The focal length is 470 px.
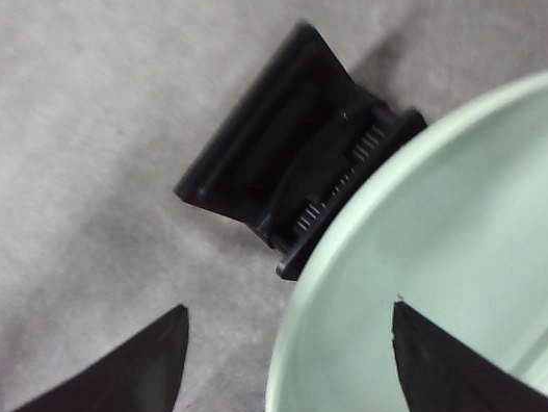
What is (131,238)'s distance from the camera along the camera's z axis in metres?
0.362

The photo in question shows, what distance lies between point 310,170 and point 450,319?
0.421 ft

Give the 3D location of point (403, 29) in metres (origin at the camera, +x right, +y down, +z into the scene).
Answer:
(0.082, -0.112, 0.296)

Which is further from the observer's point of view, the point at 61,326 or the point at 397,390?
the point at 61,326

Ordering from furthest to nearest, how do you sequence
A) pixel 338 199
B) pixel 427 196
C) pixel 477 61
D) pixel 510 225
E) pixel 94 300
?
pixel 94 300, pixel 477 61, pixel 338 199, pixel 510 225, pixel 427 196

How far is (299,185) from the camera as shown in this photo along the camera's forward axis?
0.290 meters

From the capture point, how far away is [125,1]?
404mm

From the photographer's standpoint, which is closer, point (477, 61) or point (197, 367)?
point (477, 61)

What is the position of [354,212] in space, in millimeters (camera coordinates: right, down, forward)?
(24, 2, 138)

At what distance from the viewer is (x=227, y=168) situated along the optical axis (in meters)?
0.256

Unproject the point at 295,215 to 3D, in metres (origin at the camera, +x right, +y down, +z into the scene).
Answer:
(0.014, 0.006, 0.294)

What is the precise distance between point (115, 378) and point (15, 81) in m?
0.443

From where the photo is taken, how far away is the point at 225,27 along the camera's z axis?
1.164 feet

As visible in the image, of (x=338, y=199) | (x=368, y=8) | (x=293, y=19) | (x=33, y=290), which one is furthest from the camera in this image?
(x=33, y=290)

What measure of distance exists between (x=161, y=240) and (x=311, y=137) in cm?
14.3

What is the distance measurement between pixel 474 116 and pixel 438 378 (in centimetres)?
7.8

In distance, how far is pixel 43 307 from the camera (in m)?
0.389

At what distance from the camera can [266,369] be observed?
11.86 inches

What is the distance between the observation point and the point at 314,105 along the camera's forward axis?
0.882ft

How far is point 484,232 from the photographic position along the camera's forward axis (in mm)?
181

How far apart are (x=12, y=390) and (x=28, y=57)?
0.293m

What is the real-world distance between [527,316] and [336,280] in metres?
0.104

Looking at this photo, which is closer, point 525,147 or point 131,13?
point 525,147
